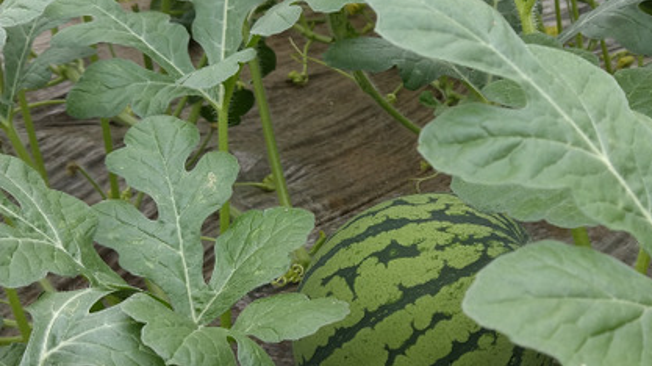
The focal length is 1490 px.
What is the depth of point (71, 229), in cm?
98.9
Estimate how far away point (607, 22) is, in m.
1.146
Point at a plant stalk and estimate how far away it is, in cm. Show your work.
Location: (269, 135)
Opposite edges: (252, 60), (286, 207)
Size in pixels = √((286 − 252)² + (207 − 60)²) = 151 px
Real size ≈ 13.4 cm
Depth = focal length × real size ÷ size in pixels = 1490 × 13.4 ÷ 151 = 132.2 cm
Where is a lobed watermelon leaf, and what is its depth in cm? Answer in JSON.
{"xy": [186, 254], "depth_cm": 102.1}
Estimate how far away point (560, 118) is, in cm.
81.8
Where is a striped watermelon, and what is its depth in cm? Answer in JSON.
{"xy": [415, 326], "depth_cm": 110.8}
